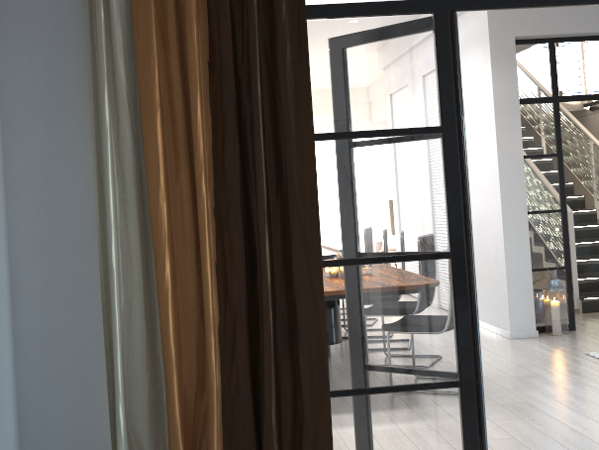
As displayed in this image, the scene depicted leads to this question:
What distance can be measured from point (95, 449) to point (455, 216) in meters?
1.68

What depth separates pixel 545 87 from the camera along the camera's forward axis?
8.20m

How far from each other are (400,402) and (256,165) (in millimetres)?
1184

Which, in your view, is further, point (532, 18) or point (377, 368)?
point (532, 18)

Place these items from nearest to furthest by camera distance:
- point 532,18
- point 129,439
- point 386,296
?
point 129,439
point 386,296
point 532,18

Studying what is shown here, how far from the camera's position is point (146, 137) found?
3158mm

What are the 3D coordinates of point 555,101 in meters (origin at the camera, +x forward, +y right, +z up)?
(8.21, 2.37, 1.14)

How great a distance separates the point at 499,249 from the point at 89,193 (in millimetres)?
5529

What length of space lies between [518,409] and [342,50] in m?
2.91

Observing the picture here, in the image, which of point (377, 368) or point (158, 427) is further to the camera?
point (377, 368)

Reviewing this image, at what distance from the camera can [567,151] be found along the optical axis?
1155cm

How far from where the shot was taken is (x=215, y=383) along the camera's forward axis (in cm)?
315

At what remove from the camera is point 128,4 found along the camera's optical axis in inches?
126

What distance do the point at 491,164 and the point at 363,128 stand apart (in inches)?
189

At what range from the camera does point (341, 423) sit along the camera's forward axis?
11.8ft

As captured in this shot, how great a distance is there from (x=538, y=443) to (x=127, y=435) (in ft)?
8.17

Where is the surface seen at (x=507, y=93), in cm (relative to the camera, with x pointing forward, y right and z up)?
(796, 187, 118)

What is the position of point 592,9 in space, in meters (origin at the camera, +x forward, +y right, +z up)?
(8.04, 2.66, 1.96)

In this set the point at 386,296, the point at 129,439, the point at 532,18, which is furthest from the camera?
the point at 532,18

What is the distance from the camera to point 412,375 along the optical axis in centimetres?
362

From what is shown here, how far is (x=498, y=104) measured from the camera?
796 centimetres

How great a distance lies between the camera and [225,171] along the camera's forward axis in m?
3.20

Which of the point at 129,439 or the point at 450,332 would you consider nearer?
the point at 129,439
